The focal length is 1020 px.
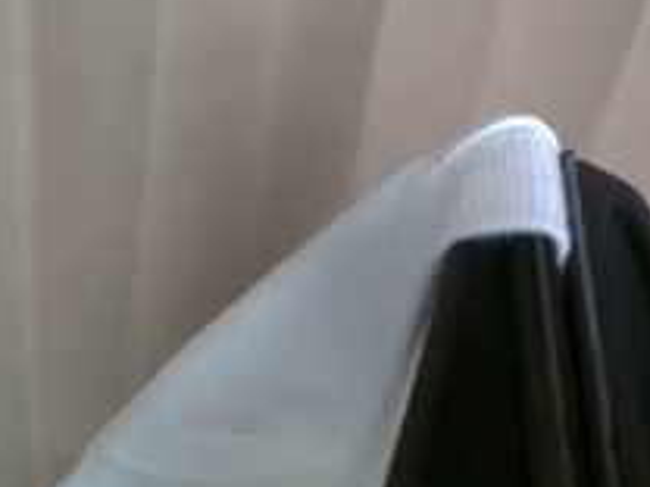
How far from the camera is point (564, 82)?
79.5 cm

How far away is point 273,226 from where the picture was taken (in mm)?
942

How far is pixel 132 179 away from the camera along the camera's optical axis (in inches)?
35.11

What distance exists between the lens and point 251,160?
905 millimetres

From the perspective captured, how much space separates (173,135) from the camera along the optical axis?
85.7 centimetres

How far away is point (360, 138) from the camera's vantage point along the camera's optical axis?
0.847 m

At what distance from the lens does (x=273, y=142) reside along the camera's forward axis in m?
0.883

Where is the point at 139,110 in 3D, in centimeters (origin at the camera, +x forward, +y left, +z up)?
(84.0, 14.4, 10.7)

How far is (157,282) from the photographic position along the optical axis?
0.971 metres

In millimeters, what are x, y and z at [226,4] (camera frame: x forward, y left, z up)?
(784, 71, 180)

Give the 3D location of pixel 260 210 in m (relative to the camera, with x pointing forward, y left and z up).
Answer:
(0.947, 0.055, 0.031)

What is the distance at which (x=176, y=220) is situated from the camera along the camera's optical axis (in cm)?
92.7
